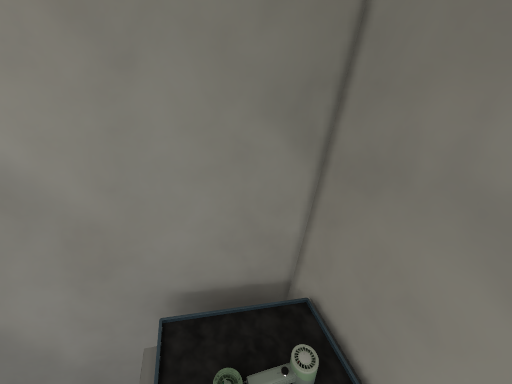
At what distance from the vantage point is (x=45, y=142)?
519 millimetres

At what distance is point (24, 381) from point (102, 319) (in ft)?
1.10

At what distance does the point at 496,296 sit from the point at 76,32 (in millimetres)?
849

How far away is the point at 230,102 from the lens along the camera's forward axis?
23.43 inches

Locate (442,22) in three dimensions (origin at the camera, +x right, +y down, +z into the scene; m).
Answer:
(0.331, -0.301, 0.416)

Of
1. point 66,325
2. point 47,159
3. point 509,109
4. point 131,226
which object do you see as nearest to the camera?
point 509,109

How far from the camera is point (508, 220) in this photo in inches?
12.93

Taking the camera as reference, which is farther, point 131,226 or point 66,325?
point 66,325

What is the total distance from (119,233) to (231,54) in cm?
55.4

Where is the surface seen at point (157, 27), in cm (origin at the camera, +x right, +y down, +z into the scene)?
(-20.7, -34.6, 49.3)

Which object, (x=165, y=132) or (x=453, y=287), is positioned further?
(x=165, y=132)

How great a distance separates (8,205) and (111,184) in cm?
22.3

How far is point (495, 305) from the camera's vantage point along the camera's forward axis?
34.0 centimetres

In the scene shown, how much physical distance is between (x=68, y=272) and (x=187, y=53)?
0.67 m

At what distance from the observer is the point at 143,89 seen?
0.53 meters

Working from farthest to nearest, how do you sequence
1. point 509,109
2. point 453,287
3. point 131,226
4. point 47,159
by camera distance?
1. point 131,226
2. point 47,159
3. point 453,287
4. point 509,109

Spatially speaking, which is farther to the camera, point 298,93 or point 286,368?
point 298,93

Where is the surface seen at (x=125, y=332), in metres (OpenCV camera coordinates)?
(-0.447, 0.481, 0.803)

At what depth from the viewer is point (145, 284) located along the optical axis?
2.448ft

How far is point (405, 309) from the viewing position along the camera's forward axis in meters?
0.47

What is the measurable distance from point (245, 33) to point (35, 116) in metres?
0.49

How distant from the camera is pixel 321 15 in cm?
57.3

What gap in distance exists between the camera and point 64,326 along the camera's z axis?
2.377 ft
